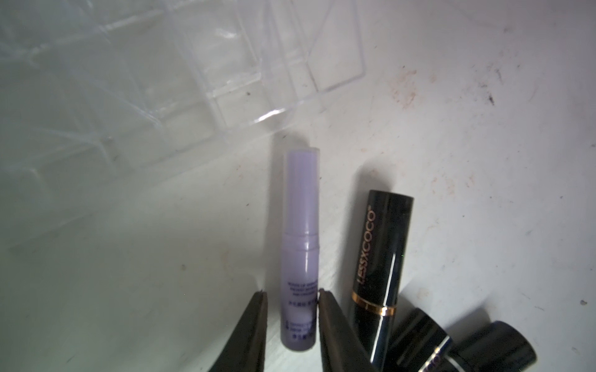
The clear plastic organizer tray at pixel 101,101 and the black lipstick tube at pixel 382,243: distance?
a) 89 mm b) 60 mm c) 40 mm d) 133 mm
d
